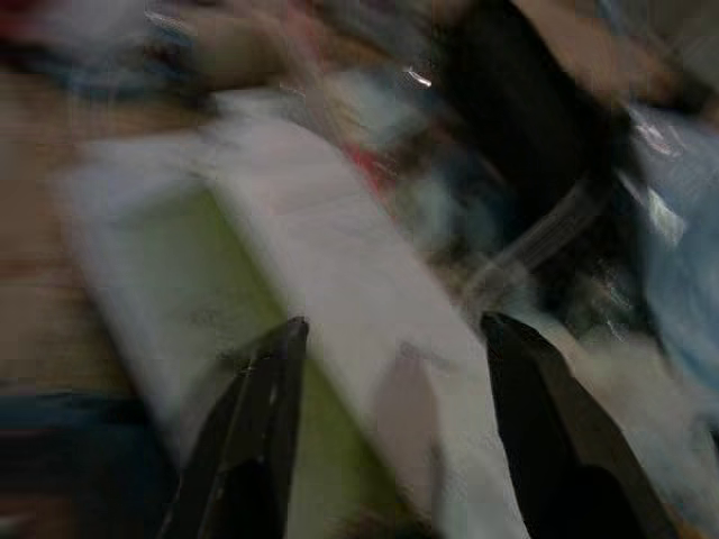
(1) What's the depth of pixel (583,325) in this frame?
Solution: About 218 mm.
(2) Estimate the distance from the camera to pixel (620,202).
Solution: About 228 mm.
(3) Figure out whether pixel (260,252) or pixel (663,436) is nearer the camera.
Solution: Pixel (260,252).
